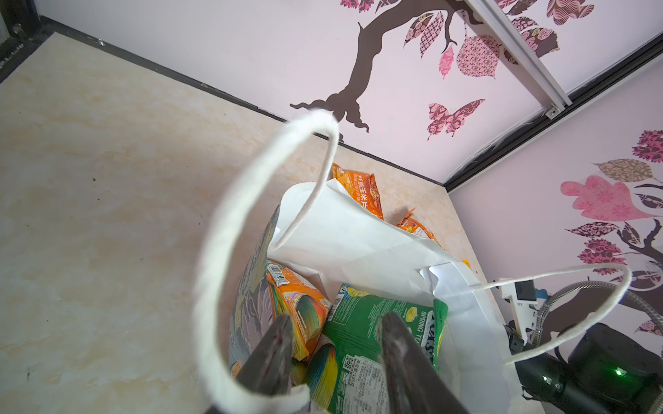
Going 3 inches along the direction the fingers point: short of the orange packet at column 297, row 305 still?
Options: Yes | No
Answer:
Yes
lateral offset of the green packet at column 373, row 342 from the gripper fingers?
Options: left 1.6 inches | right 1.6 inches
Answer:
right 1.6 inches
Is the orange packet at column 297, row 305 to the gripper's left or to its right?
Options: right | left
Answer:
left
